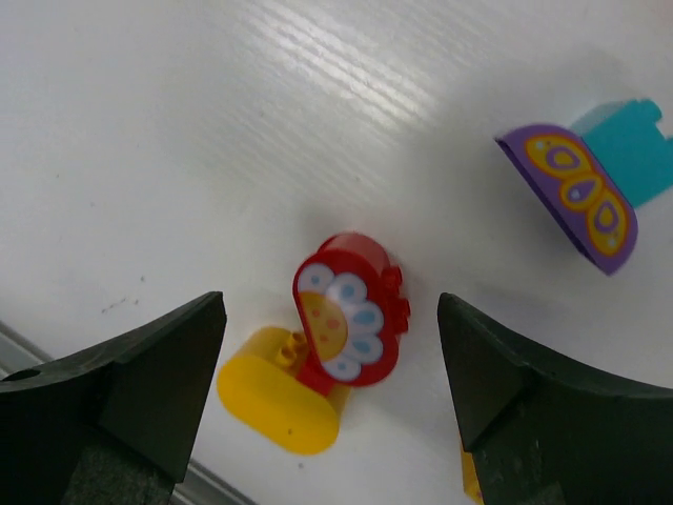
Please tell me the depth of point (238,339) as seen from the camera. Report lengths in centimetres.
The camera is 22.4 cm from point (238,339).
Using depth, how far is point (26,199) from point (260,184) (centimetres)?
About 14.2 cm, straight-line.
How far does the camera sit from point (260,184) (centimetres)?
Depth: 19.8 cm.
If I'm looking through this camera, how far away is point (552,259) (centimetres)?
It's 17.9 cm away.
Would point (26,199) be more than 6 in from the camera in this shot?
yes
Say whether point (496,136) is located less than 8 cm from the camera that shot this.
no
